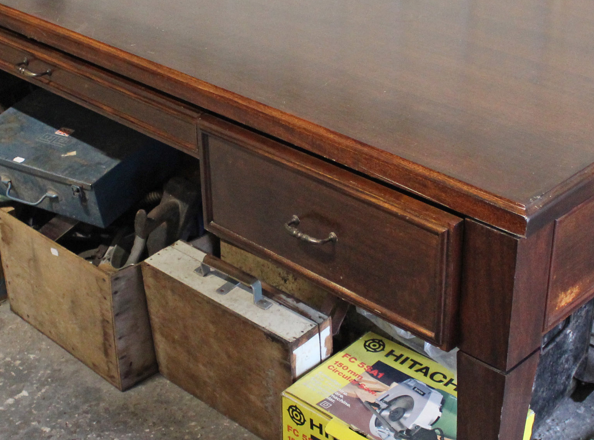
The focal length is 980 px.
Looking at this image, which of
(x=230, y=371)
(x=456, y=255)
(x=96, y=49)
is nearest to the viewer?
(x=456, y=255)

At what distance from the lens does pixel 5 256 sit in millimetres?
2261

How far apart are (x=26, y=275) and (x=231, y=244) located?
63cm

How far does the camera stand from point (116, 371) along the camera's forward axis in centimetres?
208

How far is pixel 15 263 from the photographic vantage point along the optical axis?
2.23 m

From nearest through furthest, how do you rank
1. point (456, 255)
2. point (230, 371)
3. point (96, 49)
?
point (456, 255)
point (96, 49)
point (230, 371)

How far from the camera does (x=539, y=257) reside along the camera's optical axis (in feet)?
3.94

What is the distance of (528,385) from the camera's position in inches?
53.0

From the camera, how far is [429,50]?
5.11ft

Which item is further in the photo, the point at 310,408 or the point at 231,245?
the point at 231,245

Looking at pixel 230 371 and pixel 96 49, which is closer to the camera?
pixel 96 49

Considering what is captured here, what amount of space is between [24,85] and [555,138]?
5.42 feet

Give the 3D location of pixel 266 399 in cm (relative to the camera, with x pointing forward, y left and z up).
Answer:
(189, 6, -35)

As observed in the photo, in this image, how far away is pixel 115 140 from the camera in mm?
2146

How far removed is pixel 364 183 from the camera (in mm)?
1297

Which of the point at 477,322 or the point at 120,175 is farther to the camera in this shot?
the point at 120,175

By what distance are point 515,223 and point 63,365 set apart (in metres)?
1.34

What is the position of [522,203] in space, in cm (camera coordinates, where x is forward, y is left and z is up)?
(114, -26, 2)

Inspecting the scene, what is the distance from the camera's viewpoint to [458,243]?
1223 mm

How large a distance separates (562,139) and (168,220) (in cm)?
104

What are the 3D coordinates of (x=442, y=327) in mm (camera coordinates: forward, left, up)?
(1287, -191, -141)

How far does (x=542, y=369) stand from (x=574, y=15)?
658mm

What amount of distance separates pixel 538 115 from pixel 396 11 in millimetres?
466
